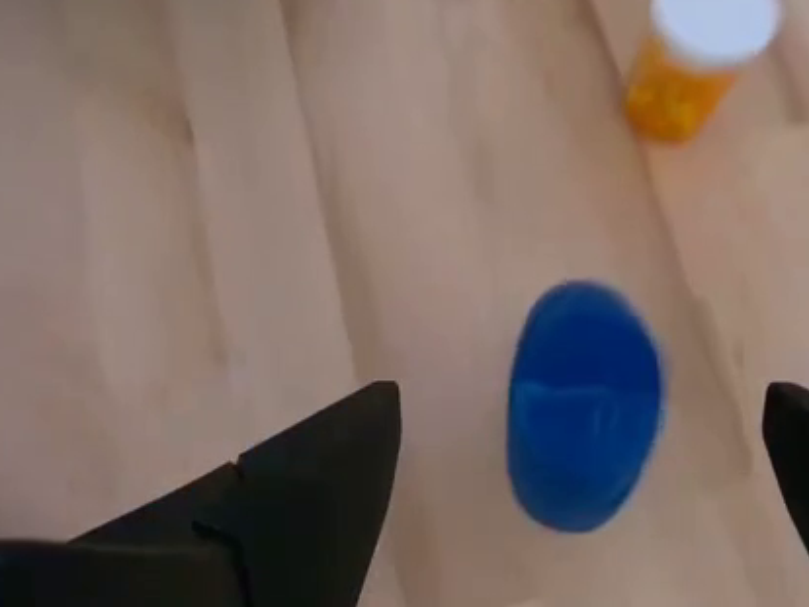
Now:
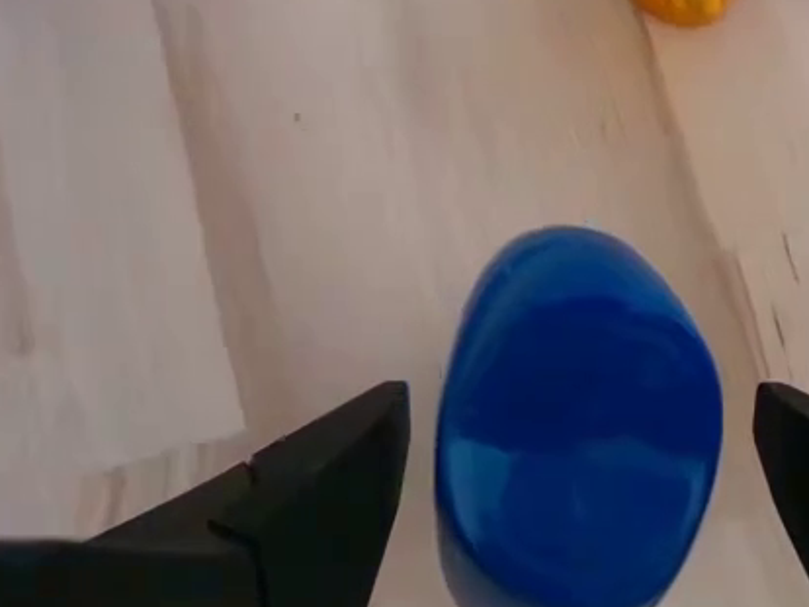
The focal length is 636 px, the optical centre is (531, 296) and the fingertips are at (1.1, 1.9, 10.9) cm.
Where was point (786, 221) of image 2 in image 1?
[743, 278]
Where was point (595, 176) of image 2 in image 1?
[606, 248]
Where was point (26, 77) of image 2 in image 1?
[225, 188]
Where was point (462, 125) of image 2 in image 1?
[514, 214]
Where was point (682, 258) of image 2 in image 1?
[667, 303]
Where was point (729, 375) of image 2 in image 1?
[687, 380]
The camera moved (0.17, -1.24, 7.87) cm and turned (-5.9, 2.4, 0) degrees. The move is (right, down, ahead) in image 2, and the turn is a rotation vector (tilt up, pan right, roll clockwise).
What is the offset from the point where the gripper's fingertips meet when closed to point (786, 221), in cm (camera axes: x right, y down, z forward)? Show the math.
In image 1: (743, 278)
Lens distortion: small
With the camera's turn undone = (743, 278) rotated by (5.9, -2.4, 0) degrees = (715, 213)
Disparity in x = 715 - 786 = -71 px
Pixels from centre = 715 - 531 = 184 px
Depth = (focal length × move right - pixels from centre × move ahead) / disparity = (636 × 0.17 - 184 × 7.87) / (-71) = (108.12 - 1448.08) / (-71) = -1339.96 / (-71) = 18.9 cm
Right of the camera = (x - centre x) × depth / focal length = (786 - 531) × 18.9 / 636 = 7.6 cm
Down from the camera = (y - centre y) × depth / focal length = (221 - 296) × 18.9 / 636 = -2.2 cm
Offset = (right, down, depth) - fingertips = (7.6, -2.2, 18.9) - (1.1, 1.9, 10.9) = (6.5, -4.1, 8.0) cm
If I closed now, would that point be between the fingertips? no
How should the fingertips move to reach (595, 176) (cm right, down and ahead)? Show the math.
In image 1: (606, 248)
Lens distortion: small, but the parallax is too slight for a reliable depth
Depth by eye ≈ 18.6 cm
Right of the camera = (x - centre x) × depth / focal length = (595 - 531) × 18.6 / 636 = 1.9 cm
Down from the camera = (y - centre y) × depth / focal length = (176 - 296) × 18.6 / 636 = -3.5 cm
Offset = (right, down, depth) - fingertips = (1.9, -3.5, 18.6) - (1.1, 1.9, 10.9) = (0.8, -5.4, 7.7) cm
If I closed now, would that point be between the fingertips? no
